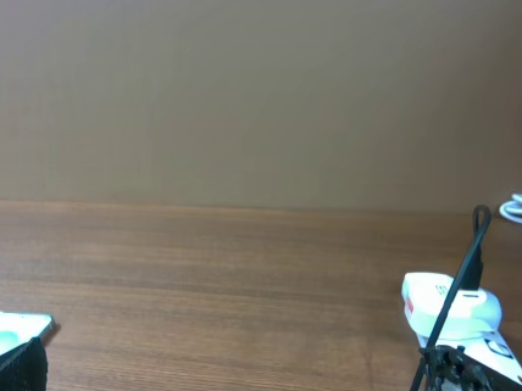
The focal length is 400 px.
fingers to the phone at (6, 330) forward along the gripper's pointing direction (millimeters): 220
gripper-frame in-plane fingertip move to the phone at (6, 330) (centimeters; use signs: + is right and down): [-22.0, 18.0]
